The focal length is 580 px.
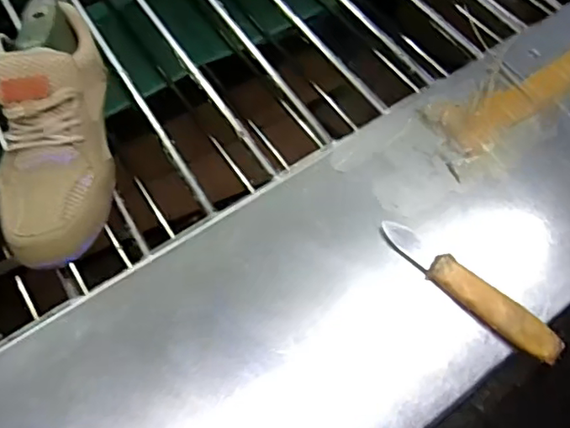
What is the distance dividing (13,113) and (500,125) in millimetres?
445

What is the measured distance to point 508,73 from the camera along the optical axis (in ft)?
1.88

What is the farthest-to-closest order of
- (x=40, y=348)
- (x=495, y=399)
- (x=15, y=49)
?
1. (x=495, y=399)
2. (x=15, y=49)
3. (x=40, y=348)

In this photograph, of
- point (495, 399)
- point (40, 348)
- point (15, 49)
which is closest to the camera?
point (40, 348)

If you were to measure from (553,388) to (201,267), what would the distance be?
0.87 metres

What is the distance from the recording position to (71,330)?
18.95 inches

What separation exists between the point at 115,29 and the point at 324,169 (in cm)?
79.0

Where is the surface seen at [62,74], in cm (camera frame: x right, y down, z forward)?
(-20.0, -12.9, 52.8)

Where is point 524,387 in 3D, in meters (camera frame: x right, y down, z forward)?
(0.443, 0.313, 1.086)

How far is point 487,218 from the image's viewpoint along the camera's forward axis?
50.2cm

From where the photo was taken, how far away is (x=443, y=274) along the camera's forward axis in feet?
1.53

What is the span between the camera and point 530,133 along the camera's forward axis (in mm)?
536

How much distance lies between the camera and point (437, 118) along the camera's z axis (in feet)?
1.82

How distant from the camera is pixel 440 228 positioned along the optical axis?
0.49 m

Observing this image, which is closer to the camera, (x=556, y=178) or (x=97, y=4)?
(x=556, y=178)

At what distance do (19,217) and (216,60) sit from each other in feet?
2.04

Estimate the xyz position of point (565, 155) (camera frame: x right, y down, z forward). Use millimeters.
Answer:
(264, -56, 523)

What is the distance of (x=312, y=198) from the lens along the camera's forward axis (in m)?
0.52

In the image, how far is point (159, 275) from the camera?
49.5 centimetres

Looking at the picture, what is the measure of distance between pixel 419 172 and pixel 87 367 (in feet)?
1.04

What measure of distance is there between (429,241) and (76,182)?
1.021 ft

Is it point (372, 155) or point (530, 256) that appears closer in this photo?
point (530, 256)
